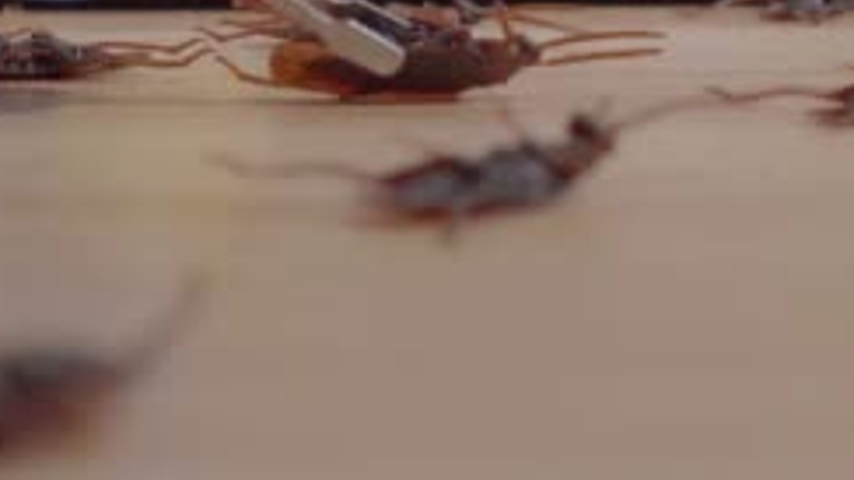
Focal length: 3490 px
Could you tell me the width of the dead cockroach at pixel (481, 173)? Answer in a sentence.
In reality, the dead cockroach at pixel (481, 173) is 0.6 in wide.
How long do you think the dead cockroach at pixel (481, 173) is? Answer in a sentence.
Taking its longest dimension, the dead cockroach at pixel (481, 173) measures about 2.7 in.
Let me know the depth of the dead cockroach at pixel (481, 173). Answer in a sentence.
The range from the camera to the dead cockroach at pixel (481, 173) is 19.5 in.
